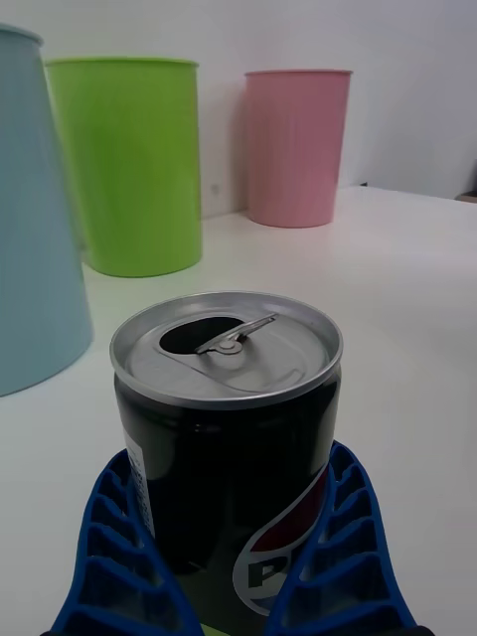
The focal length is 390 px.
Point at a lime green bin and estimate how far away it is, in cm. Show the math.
Position in the image: (131, 146)
Edge pixels: (121, 57), (127, 276)
Size in pixels = sqrt((127 - 121)^2 + (276 - 57)^2) = 219 px
Physical size ≈ 22.0 cm
Depth = focal length * physical size / size in pixels = 390 * 22.0 / 219 = 39.2 cm
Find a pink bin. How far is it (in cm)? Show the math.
Position in the image: (295, 133)
Edge pixels: (247, 149), (341, 149)
Size in pixels = 341 - 247 = 94 px
Physical size ≈ 14.7 cm
Depth = focal length * physical size / size in pixels = 390 * 14.7 / 94 = 61.0 cm
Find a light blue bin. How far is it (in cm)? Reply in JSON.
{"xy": [44, 310], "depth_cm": 27.8}
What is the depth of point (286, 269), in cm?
48.5
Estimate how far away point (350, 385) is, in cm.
28.6
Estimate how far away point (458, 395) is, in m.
0.275
